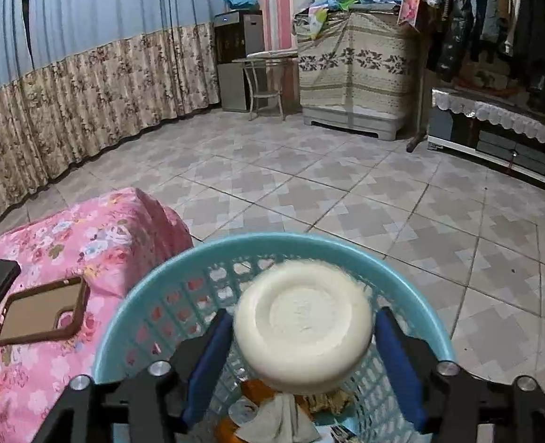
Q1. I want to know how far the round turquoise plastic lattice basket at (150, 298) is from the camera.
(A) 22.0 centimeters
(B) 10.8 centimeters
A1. (A)

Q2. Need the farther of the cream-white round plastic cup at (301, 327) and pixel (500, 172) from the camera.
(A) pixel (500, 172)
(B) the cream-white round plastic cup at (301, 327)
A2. (A)

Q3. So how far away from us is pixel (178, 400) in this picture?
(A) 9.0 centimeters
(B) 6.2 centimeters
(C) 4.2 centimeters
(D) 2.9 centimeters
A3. (B)

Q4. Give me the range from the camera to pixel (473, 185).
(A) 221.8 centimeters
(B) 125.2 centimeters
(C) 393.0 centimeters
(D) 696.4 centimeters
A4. (B)

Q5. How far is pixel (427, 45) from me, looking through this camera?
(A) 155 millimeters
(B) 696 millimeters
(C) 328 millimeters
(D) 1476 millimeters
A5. (D)

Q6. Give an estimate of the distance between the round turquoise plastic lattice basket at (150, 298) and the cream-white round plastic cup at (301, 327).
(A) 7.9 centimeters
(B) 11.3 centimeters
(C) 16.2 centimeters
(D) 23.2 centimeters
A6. (C)

